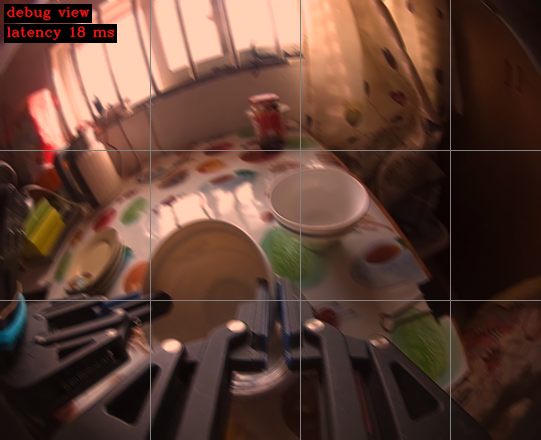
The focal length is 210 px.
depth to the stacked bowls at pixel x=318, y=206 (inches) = 10.1
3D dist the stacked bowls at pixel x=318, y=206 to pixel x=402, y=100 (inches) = 20.1
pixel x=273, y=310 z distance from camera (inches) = 4.0
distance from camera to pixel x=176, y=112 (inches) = 22.2
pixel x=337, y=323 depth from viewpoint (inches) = 7.4
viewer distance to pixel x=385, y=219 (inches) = 10.7
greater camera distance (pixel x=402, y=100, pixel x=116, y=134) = pixel x=116, y=134
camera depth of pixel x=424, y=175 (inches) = 22.3
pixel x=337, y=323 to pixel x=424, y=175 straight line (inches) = 26.4
